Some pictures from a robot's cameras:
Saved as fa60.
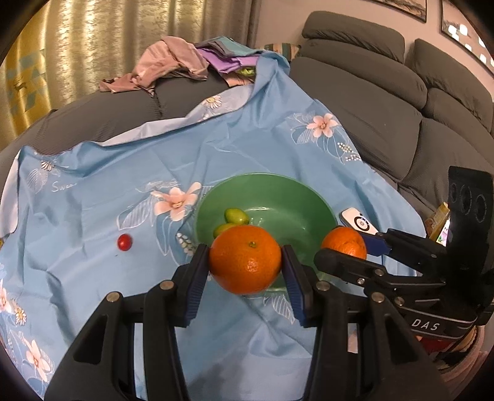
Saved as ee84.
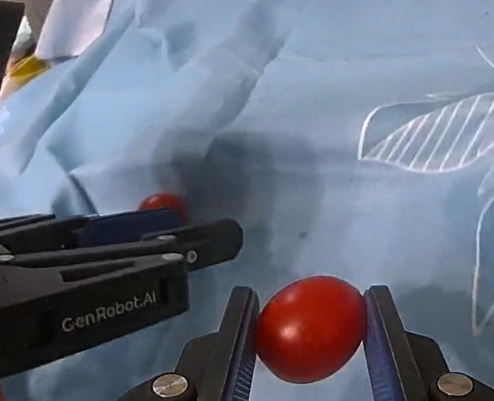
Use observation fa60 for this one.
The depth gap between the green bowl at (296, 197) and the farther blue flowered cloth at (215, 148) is 15.4 centimetres.
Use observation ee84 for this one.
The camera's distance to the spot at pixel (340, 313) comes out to 10.8 centimetres.
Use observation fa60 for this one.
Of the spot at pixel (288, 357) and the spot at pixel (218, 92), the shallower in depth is the spot at pixel (288, 357).
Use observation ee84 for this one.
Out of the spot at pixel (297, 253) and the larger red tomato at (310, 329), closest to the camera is the larger red tomato at (310, 329).
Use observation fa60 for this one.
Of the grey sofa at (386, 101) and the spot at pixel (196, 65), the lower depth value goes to the spot at pixel (196, 65).
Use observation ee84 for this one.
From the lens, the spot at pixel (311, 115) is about 22.7 centimetres away.
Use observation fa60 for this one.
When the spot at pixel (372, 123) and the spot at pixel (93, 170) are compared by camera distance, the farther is the spot at pixel (372, 123).
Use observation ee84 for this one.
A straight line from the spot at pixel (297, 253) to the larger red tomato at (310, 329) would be 10.0 centimetres long.
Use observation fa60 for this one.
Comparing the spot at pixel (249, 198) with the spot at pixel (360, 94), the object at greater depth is the spot at pixel (360, 94).
